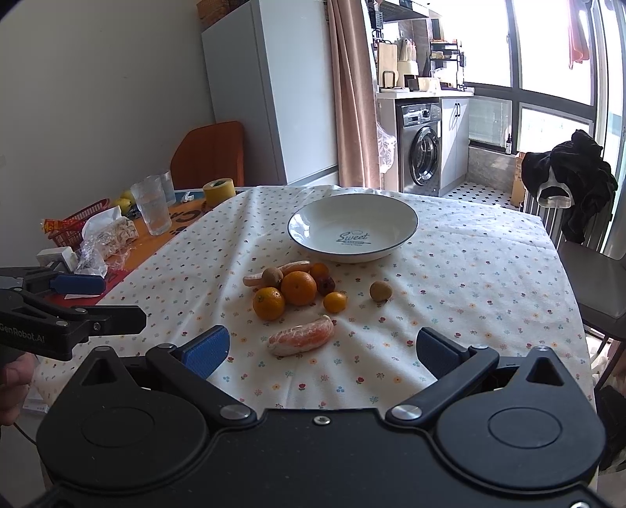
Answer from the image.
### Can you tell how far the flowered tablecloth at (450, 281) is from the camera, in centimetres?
36.5

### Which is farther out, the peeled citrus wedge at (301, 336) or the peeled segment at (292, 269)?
peeled segment

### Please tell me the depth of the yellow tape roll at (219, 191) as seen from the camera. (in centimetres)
68.0

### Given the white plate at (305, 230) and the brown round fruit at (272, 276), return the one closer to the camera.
brown round fruit

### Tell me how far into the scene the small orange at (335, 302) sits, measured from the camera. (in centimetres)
34.0

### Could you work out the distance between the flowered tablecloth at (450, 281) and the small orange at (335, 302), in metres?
0.160

